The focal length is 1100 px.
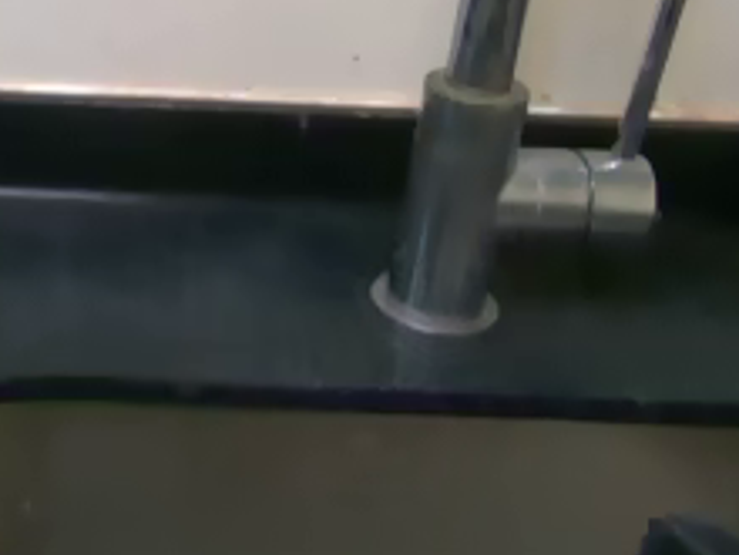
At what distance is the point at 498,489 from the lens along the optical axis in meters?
0.41

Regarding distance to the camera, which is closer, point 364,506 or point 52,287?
point 364,506

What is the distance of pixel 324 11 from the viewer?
18.97 inches

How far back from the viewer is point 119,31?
0.47 metres

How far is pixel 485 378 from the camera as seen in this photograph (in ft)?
1.38

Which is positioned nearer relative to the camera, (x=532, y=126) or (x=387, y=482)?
(x=387, y=482)

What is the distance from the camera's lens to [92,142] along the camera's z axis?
1.571 feet

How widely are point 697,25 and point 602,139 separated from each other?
0.212 ft

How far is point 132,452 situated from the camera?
37.4 centimetres

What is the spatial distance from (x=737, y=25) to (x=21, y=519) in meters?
0.38

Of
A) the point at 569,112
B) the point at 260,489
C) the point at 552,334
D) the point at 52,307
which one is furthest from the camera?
the point at 569,112

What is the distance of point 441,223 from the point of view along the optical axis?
0.42 meters

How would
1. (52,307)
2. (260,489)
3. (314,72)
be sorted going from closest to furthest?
(260,489) → (52,307) → (314,72)

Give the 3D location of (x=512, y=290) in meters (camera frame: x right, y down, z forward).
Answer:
(0.055, 0.005, 0.479)

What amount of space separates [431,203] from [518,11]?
0.245ft

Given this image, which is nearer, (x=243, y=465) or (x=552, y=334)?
(x=243, y=465)

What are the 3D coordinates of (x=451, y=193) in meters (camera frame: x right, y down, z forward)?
(0.028, -0.031, 0.414)

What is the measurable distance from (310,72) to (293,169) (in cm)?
4.5

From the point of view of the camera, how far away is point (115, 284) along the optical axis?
0.43 m

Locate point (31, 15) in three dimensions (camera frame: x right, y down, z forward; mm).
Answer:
(-145, -114, 456)

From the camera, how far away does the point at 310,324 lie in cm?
43.3

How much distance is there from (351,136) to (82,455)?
0.20 meters

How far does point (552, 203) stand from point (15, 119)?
0.23m
